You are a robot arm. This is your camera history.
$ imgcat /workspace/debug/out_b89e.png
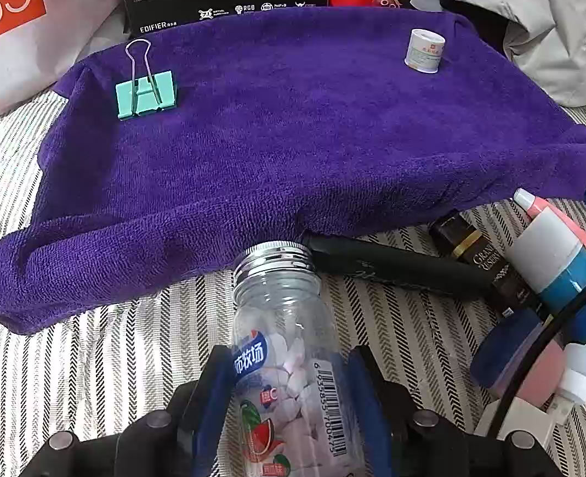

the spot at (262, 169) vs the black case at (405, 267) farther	The spot at (262, 169).
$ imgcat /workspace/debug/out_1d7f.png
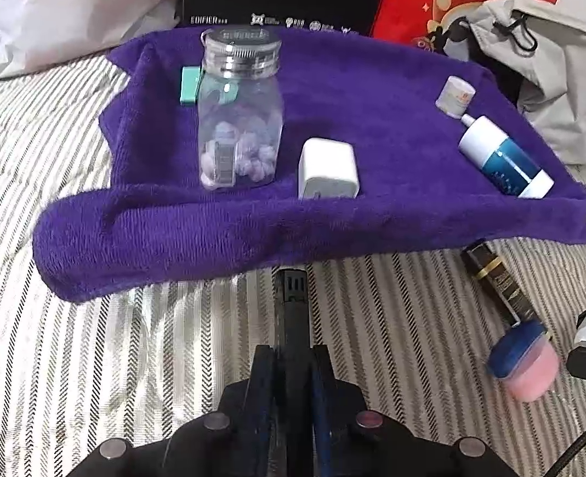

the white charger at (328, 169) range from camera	15.8 centimeters.
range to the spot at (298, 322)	11.4 centimeters.
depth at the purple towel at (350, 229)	14.3 centimeters.
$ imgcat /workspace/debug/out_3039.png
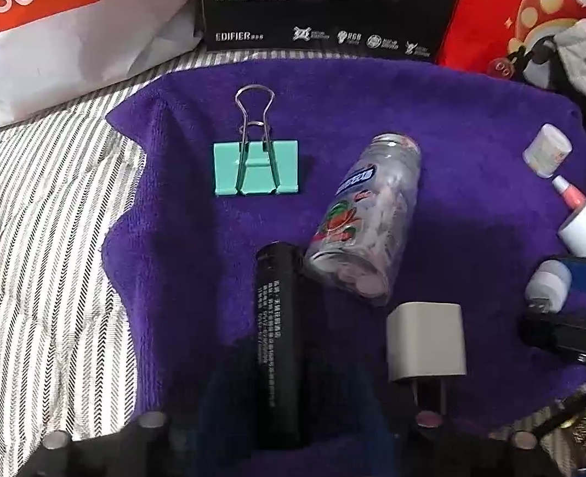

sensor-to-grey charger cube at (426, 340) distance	11.1 centimeters.
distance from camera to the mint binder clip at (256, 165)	16.2 centimeters.
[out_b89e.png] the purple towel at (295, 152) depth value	17.8 centimeters.
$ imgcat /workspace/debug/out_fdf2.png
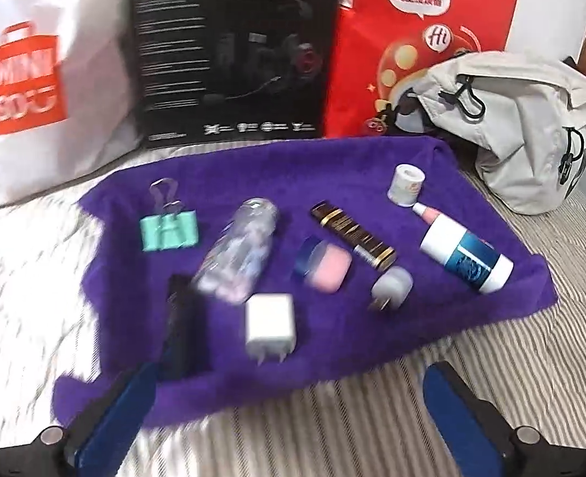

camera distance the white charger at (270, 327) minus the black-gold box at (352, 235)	-7.8 centimeters.
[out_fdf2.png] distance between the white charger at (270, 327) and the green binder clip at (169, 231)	11.9 centimeters.
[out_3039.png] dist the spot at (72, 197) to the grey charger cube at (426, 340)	20.2 centimeters.
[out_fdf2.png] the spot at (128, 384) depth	8.6 centimeters.
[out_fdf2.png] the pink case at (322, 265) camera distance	23.1 centimeters.
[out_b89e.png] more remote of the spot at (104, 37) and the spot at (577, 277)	The spot at (104, 37).
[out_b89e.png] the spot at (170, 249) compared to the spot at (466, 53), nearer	The spot at (170, 249).
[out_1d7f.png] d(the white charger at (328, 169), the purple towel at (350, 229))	3.3 centimeters.
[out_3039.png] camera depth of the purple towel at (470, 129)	21.8 centimeters.
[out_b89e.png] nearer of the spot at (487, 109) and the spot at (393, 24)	The spot at (487, 109).
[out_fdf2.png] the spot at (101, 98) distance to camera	27.2 centimeters.
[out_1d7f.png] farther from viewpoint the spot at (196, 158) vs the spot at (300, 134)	The spot at (300, 134).
